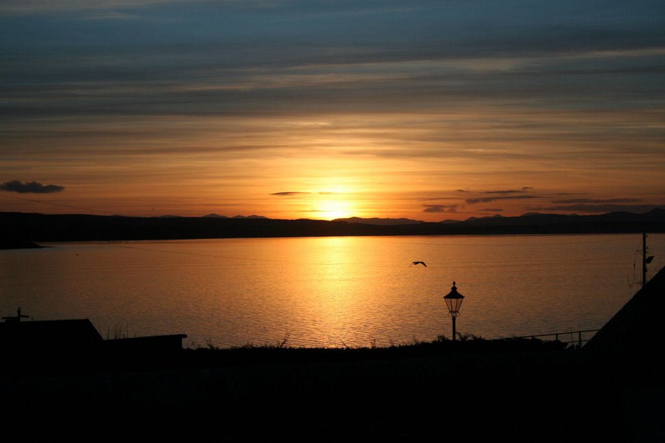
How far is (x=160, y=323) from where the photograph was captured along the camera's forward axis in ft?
254

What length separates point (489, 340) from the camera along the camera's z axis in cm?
2480

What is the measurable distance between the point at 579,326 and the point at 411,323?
60.4 ft

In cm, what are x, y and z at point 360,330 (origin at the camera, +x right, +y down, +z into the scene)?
(304, 1203, 7412)

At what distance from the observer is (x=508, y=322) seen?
7625 cm

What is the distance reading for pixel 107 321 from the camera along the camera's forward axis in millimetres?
78500

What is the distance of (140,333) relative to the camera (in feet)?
224

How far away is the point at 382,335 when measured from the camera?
6956 cm

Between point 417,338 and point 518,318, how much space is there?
1925cm

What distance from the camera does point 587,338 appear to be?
219 ft

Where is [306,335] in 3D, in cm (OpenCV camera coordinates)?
(-274, 1214, 7181)

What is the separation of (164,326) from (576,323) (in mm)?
46234

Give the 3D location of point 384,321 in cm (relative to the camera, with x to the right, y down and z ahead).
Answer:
(622, 1190, 7994)

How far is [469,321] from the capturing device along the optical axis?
255 ft

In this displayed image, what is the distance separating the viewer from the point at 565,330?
2778 inches

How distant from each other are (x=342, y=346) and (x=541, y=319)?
29.9 metres
